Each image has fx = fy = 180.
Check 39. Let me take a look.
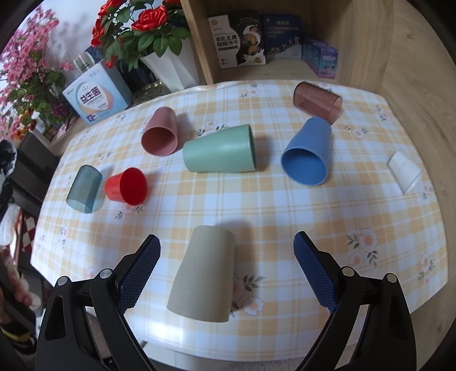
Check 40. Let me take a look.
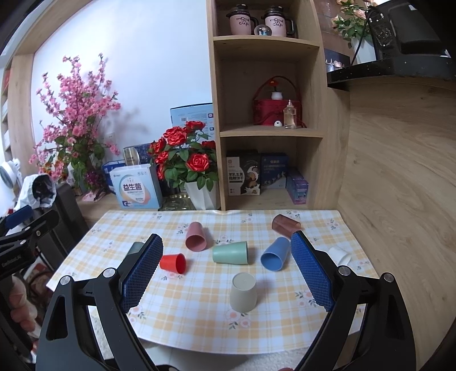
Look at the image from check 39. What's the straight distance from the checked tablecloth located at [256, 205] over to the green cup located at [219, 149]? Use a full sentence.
The distance from the checked tablecloth located at [256, 205] to the green cup located at [219, 149] is 9.6cm.
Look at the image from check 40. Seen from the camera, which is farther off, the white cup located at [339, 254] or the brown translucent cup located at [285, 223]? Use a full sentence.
Between the white cup located at [339, 254] and the brown translucent cup located at [285, 223], the object deeper in the scene is the brown translucent cup.
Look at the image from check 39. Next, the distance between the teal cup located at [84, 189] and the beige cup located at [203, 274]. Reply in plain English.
Straight-line distance, the teal cup located at [84, 189] to the beige cup located at [203, 274]: 30.8cm.
